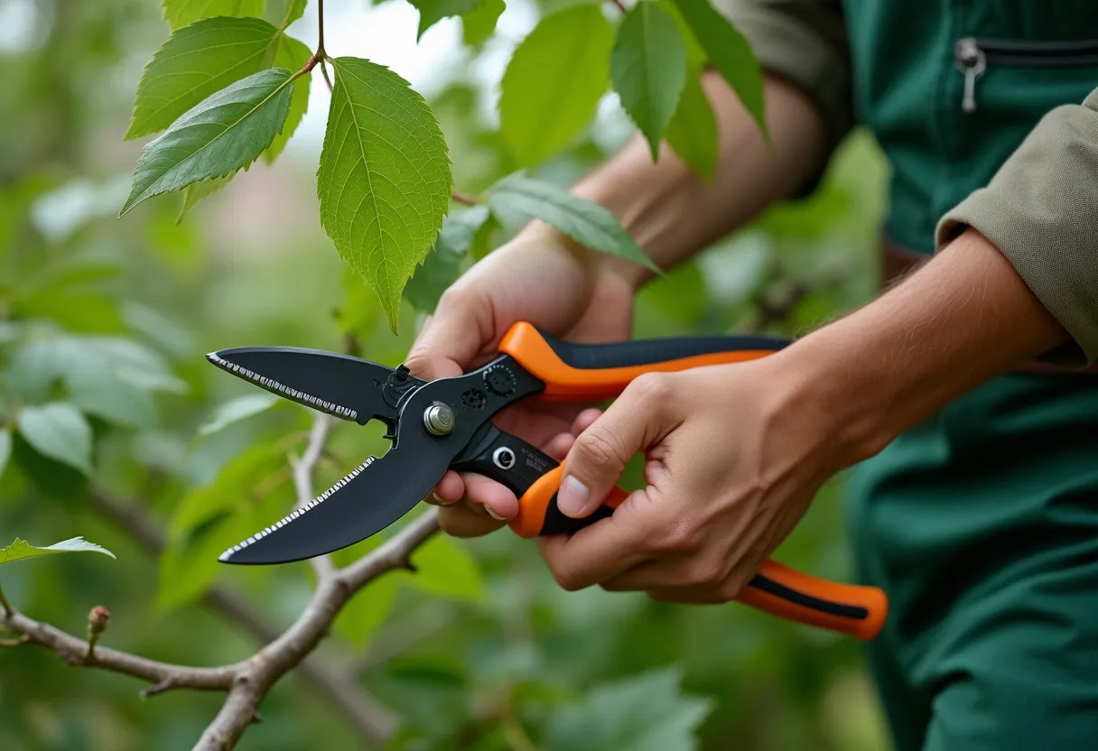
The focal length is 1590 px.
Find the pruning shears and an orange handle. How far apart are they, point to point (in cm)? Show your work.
Pruning shears: pixel (492, 449), depth ~ 48.5 cm
Orange handle: pixel (758, 594), depth ~ 50.6 cm
Offset across the image ~ 9.6 cm
Depth offset = 50.6 - 48.5 = 2.1 cm
Distance = sqrt(offset across the image**2 + depth offset**2) = sqrt(9.6**2 + 2.1**2) = 9.8 cm
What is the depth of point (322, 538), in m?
0.445
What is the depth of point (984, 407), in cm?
53.4
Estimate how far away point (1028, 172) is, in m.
0.455
